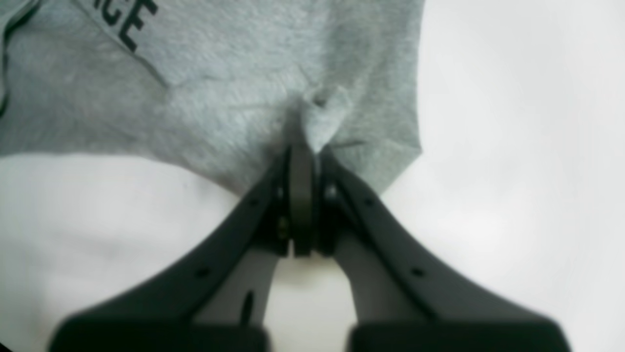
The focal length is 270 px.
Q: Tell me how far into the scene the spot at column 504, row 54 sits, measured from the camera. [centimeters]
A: About 18.0 centimeters
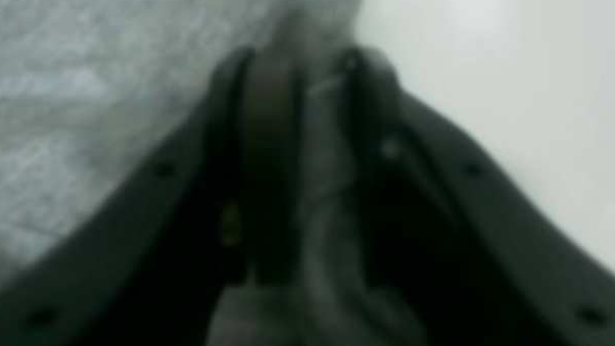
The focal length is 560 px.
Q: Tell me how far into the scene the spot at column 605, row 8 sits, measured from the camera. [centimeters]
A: About 12.0 centimeters
